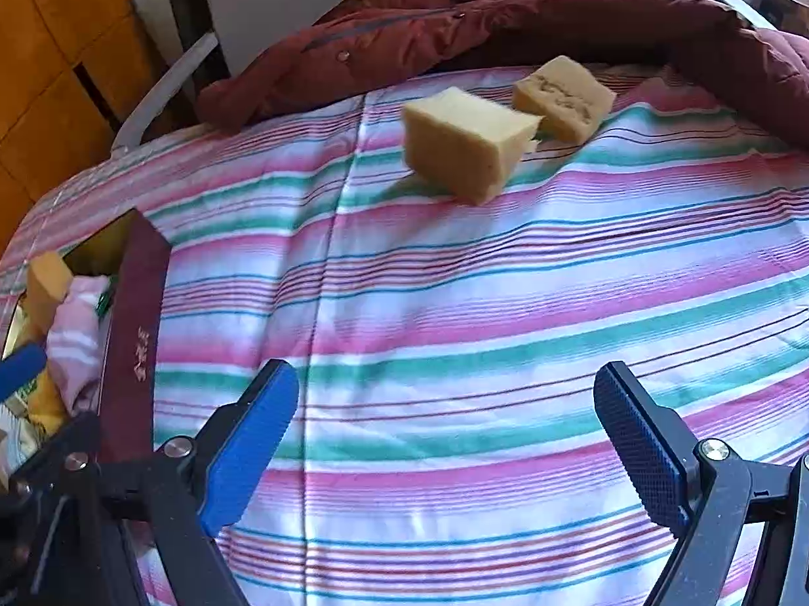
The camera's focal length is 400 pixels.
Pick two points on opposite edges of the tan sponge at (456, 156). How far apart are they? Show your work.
True size ~ 6.7 cm
Opposite edges: (445, 188), (477, 97)
Apparent size = sqrt((477 - 445)**2 + (188 - 97)**2) = 96 px
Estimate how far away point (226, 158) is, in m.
0.37
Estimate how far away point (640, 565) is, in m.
0.13
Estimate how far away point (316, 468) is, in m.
0.18
